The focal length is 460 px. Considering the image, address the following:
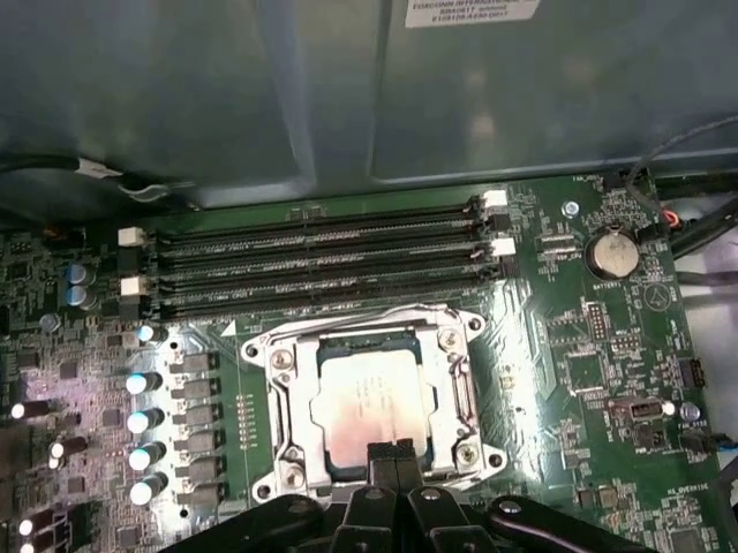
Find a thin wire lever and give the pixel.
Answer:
(370, 317)

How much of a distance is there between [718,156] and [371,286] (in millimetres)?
175

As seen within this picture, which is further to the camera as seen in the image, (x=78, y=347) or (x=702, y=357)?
(x=702, y=357)

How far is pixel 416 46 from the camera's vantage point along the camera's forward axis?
113mm

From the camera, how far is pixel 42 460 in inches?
7.04

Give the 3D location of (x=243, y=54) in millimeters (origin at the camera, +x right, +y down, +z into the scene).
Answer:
(-30, -55, 111)

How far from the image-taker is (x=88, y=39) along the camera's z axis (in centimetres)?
10.1

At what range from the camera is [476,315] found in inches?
7.69

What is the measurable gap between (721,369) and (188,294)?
244 millimetres

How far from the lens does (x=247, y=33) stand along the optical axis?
104 millimetres

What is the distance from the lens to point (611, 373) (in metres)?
0.196

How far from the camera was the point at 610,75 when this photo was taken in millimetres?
136

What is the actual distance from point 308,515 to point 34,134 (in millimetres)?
132

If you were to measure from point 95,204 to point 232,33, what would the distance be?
113 mm

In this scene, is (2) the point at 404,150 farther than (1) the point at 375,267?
No

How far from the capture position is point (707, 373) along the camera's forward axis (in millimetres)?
212

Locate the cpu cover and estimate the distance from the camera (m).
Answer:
(302, 408), 0.181 m

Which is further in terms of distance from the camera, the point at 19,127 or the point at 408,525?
the point at 19,127

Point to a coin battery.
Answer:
[611, 252]

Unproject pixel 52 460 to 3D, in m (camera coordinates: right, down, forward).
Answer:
(-0.122, 0.070, 0.176)
